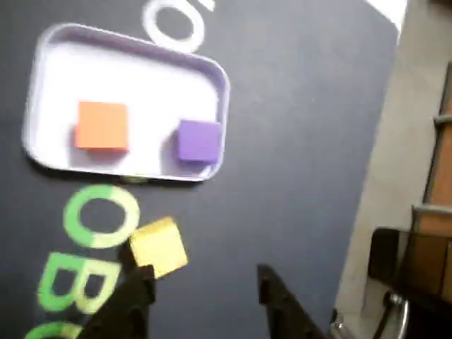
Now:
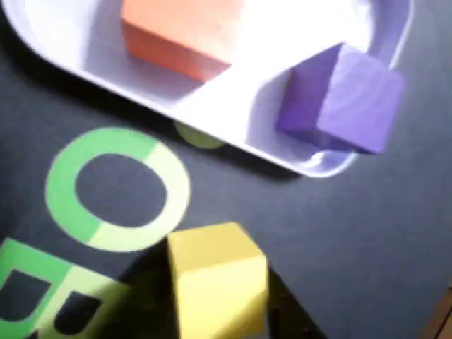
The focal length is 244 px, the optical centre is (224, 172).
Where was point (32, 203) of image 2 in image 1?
[59, 232]
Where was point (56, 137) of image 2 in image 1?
[63, 198]
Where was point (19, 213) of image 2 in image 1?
[54, 239]
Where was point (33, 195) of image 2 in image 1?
[59, 228]
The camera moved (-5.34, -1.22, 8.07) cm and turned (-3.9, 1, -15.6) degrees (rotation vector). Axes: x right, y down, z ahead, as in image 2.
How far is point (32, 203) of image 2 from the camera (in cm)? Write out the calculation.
In image 1: (59, 232)
Lens distortion: small
With the camera's turn undone = (59, 232) rotated by (3.9, -1, 15.6) degrees = (46, 168)
Disparity in y = 168 - 203 = -35 px
Pixels from centre = 168 - 172 = -4 px
Depth = (focal length * move down - pixels from centre * move ahead) / disparity = (244 * (-1.22) - (-4) * 8.07) / (-35) = (-297.68 - (-32.28)) / (-35) = -265.4 / (-35) = 7.6 cm
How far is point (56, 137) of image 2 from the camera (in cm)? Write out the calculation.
In image 1: (63, 198)
Lens distortion: small
With the camera's turn undone = (63, 198) rotated by (3.9, -1, 15.6) degrees = (58, 136)
Disparity in x = 58 - 56 = 2 px, too small to triangulate
Depth by eye ~ 7.6 cm
